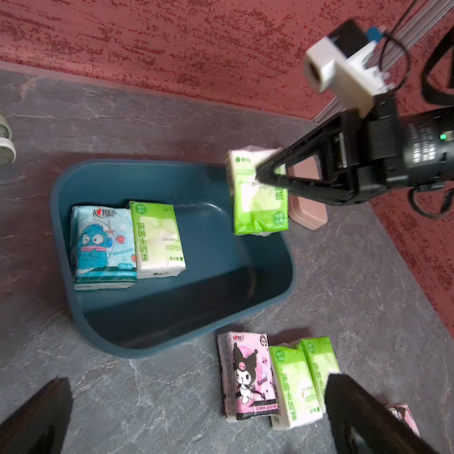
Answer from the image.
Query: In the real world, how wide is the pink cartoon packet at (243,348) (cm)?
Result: 5.1
